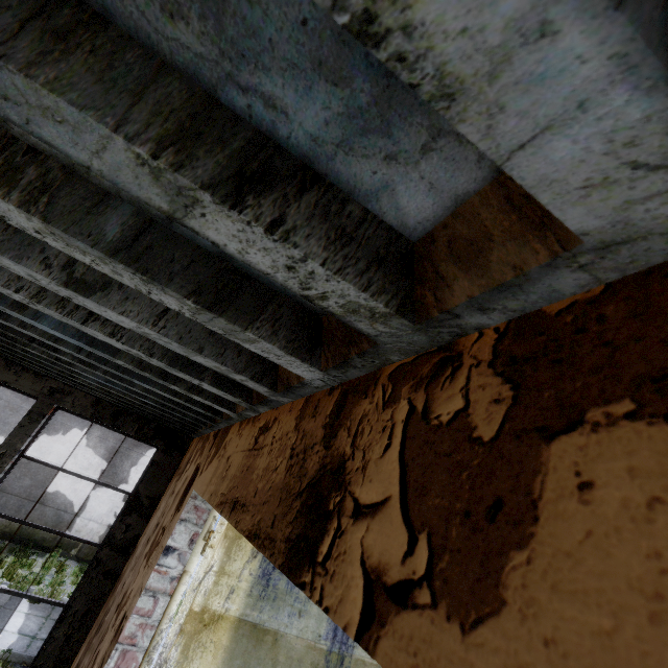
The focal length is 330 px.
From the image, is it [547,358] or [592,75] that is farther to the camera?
[547,358]

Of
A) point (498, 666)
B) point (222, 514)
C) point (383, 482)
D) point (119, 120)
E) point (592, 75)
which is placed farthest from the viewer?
point (222, 514)

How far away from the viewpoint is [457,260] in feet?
2.23

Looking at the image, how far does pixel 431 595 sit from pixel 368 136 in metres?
0.78

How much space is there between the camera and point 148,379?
9.20 ft

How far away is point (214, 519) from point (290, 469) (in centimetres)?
235

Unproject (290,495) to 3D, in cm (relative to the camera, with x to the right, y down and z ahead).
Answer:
(-15, 55, 115)

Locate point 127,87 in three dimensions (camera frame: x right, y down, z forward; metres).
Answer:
(-0.37, -0.45, 0.61)

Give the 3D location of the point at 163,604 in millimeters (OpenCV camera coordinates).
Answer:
(-1400, 2222, 2740)

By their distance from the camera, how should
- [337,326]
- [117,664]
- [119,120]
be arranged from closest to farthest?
[119,120] < [337,326] < [117,664]

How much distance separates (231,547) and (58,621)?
3.94 m

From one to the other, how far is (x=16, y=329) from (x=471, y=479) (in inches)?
136

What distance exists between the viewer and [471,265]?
2.13 feet

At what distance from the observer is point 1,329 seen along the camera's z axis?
289cm

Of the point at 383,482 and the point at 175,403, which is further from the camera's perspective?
the point at 175,403

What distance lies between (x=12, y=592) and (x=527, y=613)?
7.10 meters

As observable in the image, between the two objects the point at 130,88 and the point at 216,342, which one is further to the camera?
the point at 216,342

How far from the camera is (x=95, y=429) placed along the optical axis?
531 inches

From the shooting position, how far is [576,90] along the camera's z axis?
0.34m

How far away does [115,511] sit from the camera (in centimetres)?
1301

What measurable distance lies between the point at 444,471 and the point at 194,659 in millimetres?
3390

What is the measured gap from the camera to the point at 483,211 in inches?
24.6

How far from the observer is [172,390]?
2859 mm
